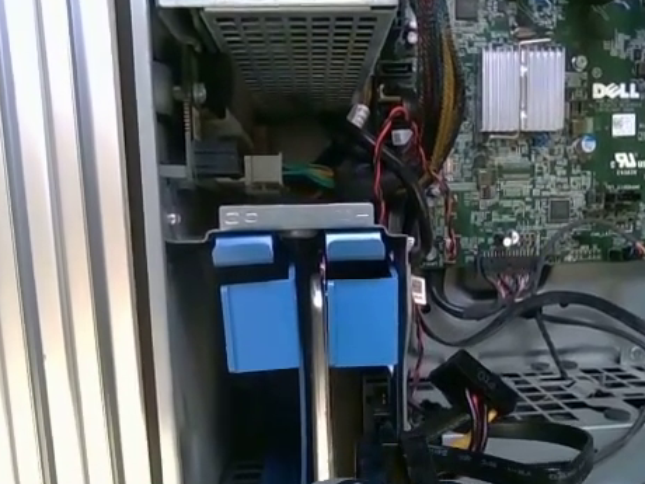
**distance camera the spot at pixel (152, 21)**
approx. 0.148 metres

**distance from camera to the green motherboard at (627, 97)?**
approx. 0.299 metres

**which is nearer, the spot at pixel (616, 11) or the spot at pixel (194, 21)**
the spot at pixel (194, 21)

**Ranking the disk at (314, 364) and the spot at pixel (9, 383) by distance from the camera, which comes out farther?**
the spot at pixel (9, 383)

